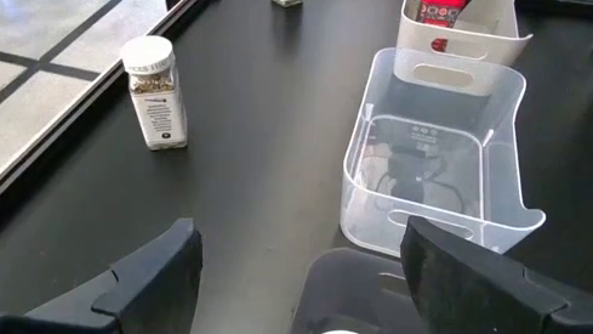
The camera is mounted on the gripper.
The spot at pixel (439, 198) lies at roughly 40.2 centimetres from the camera.
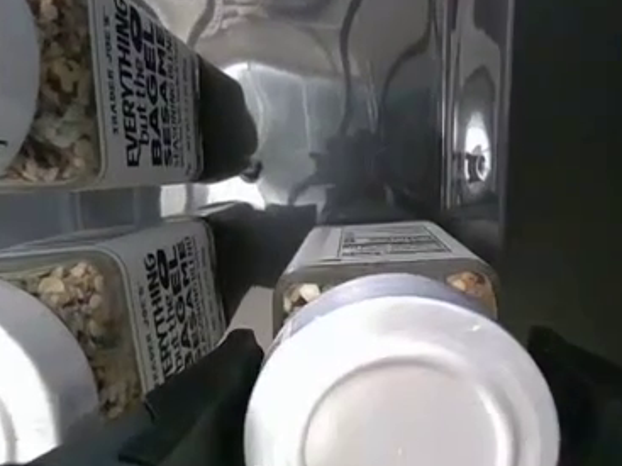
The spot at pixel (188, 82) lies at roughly 16.3 centimetres from the camera.
